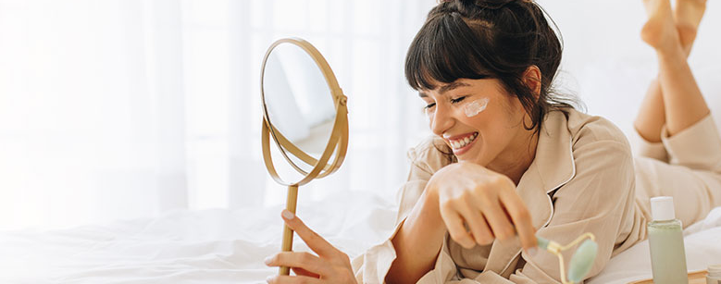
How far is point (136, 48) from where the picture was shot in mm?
2623

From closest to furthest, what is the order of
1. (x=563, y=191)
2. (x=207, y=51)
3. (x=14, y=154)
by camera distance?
(x=563, y=191) → (x=14, y=154) → (x=207, y=51)

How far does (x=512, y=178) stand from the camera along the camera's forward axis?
1401mm

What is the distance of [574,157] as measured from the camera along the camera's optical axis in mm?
1278

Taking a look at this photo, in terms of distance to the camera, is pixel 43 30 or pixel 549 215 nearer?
pixel 549 215

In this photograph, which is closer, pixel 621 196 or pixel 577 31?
pixel 621 196

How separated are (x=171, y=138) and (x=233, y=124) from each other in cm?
27

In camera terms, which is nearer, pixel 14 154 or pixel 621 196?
pixel 621 196

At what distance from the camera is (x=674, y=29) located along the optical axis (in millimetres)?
2180

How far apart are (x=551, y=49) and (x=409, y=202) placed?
1.18 ft

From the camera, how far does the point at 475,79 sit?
1.24 m

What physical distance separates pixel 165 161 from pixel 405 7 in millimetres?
1458

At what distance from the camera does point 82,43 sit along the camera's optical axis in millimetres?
2523

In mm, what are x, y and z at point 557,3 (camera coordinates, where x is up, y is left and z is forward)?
(557, -790, 3200)

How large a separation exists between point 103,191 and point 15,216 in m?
0.30

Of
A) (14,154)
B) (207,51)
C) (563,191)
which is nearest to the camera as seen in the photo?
(563,191)

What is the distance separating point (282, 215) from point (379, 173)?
2.49 meters

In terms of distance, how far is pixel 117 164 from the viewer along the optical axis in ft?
8.64

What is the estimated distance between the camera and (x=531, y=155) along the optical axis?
1.38 m

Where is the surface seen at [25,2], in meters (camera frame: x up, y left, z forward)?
(0.43, 1.04, 2.41)

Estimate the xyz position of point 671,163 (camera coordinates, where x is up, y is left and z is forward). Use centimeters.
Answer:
(-6, -88, 226)

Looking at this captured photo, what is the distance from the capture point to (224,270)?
4.55ft

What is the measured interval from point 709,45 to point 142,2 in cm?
192
